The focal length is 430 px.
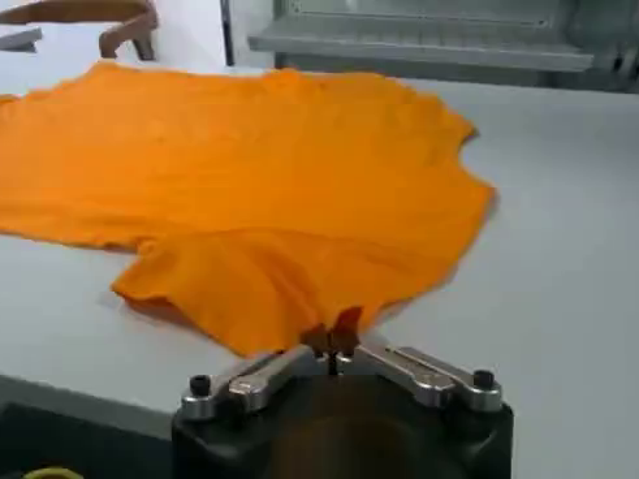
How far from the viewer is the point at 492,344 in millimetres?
231

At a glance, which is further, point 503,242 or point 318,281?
point 503,242

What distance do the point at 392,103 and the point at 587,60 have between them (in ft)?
2.678

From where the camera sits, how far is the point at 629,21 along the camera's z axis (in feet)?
3.076

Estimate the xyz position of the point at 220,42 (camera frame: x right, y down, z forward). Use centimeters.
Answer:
(-41.9, -83.5, 183.4)

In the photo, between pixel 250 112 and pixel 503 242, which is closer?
pixel 503 242

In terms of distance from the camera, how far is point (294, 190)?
0.363m

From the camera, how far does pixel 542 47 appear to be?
3.717ft

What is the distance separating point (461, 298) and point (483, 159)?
0.214 metres

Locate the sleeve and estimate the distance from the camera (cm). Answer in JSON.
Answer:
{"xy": [310, 294], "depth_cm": 25.5}

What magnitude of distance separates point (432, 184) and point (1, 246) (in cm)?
33.2

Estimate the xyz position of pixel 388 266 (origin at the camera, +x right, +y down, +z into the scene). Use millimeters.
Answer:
(44, 17, 277)

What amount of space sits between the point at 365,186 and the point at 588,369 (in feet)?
0.700

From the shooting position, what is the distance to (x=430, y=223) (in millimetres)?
324

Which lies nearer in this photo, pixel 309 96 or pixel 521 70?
pixel 309 96

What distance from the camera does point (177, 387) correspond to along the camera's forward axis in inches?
8.08

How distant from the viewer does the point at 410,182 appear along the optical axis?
374mm

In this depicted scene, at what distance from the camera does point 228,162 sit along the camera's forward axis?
1.336 feet
